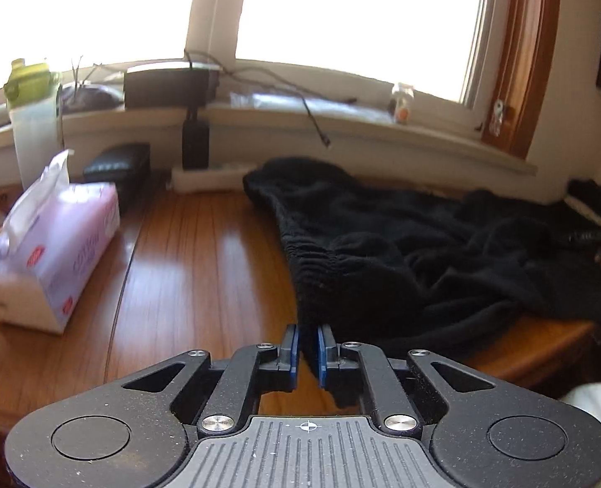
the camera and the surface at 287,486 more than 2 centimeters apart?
Yes

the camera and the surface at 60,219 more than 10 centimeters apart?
Yes

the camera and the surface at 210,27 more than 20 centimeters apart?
Yes

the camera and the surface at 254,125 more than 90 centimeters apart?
No

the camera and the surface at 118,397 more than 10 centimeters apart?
No

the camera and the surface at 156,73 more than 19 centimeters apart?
Yes

